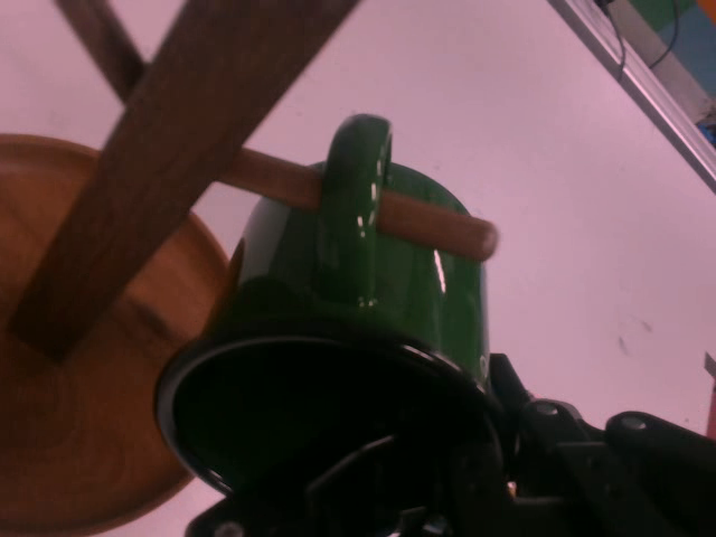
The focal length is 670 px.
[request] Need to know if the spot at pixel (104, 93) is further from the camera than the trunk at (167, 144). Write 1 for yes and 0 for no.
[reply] 1
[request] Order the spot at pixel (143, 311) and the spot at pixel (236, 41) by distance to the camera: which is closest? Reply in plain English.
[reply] The spot at pixel (236, 41) is closest.
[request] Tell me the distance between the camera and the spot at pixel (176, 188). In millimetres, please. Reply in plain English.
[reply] I'd estimate 148 mm.
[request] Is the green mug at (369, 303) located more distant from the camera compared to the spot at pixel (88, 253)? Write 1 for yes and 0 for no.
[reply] 0
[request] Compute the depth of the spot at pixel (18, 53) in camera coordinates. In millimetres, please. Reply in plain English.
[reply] I'd say 295 mm.
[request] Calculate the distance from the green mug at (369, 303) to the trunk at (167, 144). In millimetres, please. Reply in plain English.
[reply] Somewhere around 53 mm.
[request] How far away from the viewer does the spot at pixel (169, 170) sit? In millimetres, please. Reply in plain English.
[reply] Estimated at 144 mm.
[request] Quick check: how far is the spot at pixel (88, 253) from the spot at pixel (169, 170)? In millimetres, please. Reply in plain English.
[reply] They're about 44 mm apart.
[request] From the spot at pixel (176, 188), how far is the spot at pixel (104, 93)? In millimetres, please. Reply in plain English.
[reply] Around 190 mm.
